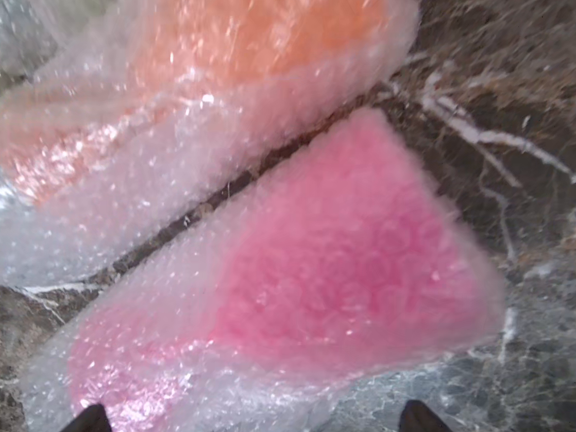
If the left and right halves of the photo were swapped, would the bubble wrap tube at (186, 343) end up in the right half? yes
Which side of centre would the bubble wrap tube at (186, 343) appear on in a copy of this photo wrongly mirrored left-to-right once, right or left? right
